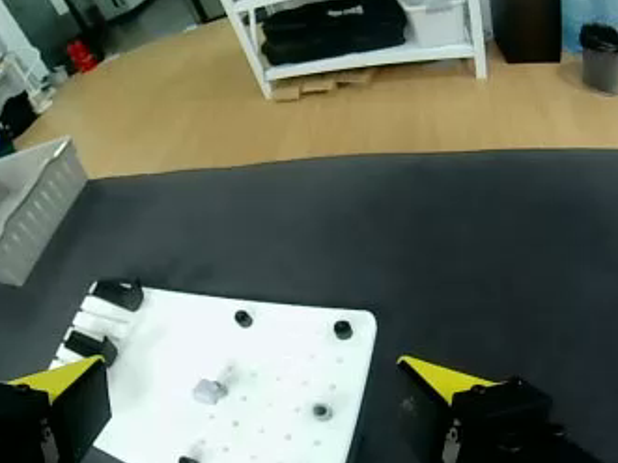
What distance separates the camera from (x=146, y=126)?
236.0 centimetres

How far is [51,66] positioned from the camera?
4.095 metres

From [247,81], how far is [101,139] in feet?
3.705

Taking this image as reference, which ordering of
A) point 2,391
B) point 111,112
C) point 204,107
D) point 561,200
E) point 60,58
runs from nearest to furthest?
point 2,391 → point 561,200 → point 204,107 → point 111,112 → point 60,58

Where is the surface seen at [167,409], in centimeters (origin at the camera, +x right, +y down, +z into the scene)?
(-10.7, 13.9, 27.0)

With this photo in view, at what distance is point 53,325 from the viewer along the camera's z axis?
14.49 inches

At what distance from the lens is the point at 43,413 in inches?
2.40

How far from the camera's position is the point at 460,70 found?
1.789 metres

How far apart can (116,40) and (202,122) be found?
281.3 centimetres

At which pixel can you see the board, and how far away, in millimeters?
(252, 351), 288 millimeters

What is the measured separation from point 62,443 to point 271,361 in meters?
0.219

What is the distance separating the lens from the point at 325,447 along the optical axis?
0.747ft

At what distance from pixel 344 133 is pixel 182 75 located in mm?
1712

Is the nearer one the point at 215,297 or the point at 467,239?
the point at 467,239

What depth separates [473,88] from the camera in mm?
1668

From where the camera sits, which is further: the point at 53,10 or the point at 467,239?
the point at 53,10

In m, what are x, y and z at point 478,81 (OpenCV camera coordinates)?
(0.838, -0.716, 1.695)

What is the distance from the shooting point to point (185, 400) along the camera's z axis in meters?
0.272
